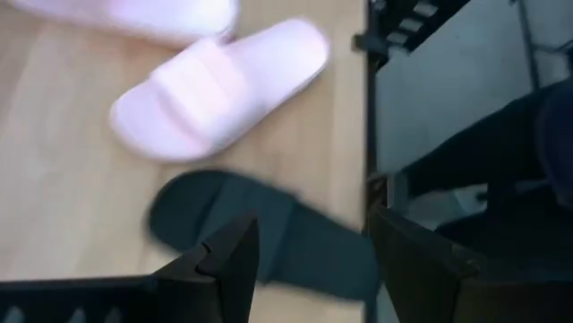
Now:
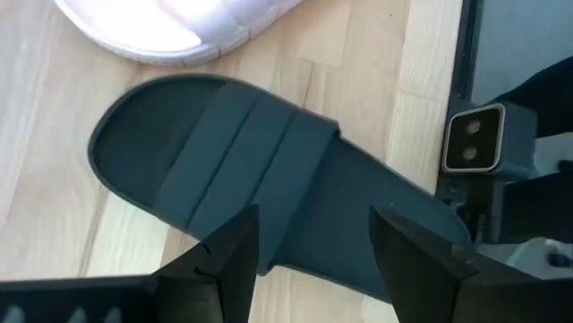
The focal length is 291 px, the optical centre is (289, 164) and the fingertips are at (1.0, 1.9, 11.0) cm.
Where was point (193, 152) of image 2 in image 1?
[213, 218]
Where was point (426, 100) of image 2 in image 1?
[350, 170]
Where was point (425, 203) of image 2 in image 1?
[357, 238]
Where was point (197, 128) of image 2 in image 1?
[214, 204]
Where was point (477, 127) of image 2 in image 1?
[379, 186]
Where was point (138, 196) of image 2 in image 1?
[181, 249]
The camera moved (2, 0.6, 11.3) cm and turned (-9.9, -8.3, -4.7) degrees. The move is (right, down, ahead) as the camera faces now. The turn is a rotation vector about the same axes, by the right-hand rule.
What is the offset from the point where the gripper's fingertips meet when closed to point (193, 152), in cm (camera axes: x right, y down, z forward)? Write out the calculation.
Same point in image 1: (213, 218)
Lens distortion: small
Without the rotation = (213, 218) rotated by (9.9, 8.3, 4.7) degrees = (256, 162)
Parallax in x = 256 - 193 = 63 px
Pixels from centre = 256 - 289 = -33 px
Depth = (focal length * move right - pixels from centre * move ahead) / parallax = (291 * 2 - (-33) * 11.3) / 63 = (582 - (-372.9)) / 63 = 954.9 / 63 = 15.2 cm
Right of the camera = (x - centre x) * depth / focal length = (193 - 289) * 15.2 / 291 = -5.0 cm
Down from the camera = (y - centre y) * depth / focal length = (152 - 164) * 15.2 / 291 = -0.6 cm
From the fingertips = (right, down, depth) - fingertips = (-5.0, -0.6, 15.2) - (1.0, 1.9, 11.0) = (-6.0, -2.5, 4.2) cm
Would the fingertips close on that exact spot? no
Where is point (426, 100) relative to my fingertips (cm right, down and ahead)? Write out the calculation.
Same point in image 1: (350, 170)
Lens distortion: small
Without the rotation = (350, 170) rotated by (9.9, 8.3, 4.7) degrees = (398, 126)
Parallax in x = 398 - 426 = -28 px
Pixels from centre = 398 - 289 = 109 px
Depth = (focal length * move right - pixels from centre * move ahead) / parallax = (291 * 2 - 109 * 11.3) / (-28) = (582 - 1231.7) / (-28) = -649.7 / (-28) = 23.2 cm
Right of the camera: about 11.0 cm
Down from the camera: about -5.2 cm
From the fingertips = (right, down, depth) - fingertips = (11.0, -5.2, 23.2) - (1.0, 1.9, 11.0) = (10.0, -7.1, 12.2) cm
Would the fingertips close on that exact spot? no
